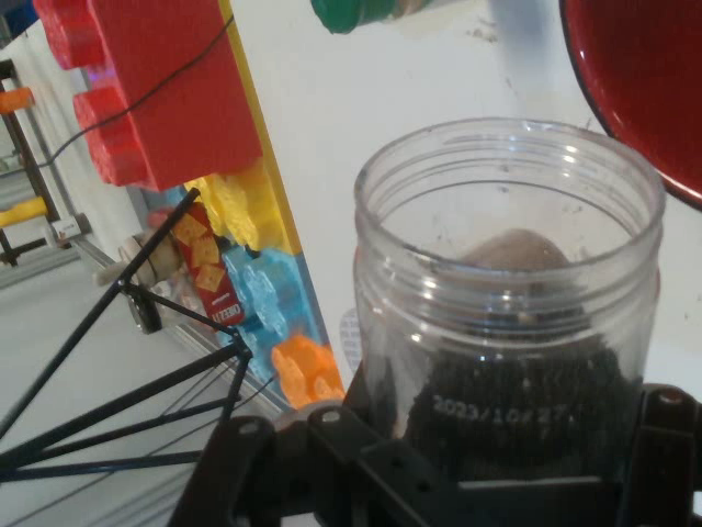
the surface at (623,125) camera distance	236mm
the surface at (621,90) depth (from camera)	237mm
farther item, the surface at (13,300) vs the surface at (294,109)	the surface at (13,300)
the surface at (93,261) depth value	2287mm
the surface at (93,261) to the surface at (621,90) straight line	2275mm
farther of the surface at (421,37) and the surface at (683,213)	the surface at (421,37)
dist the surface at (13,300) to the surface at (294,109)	2189mm
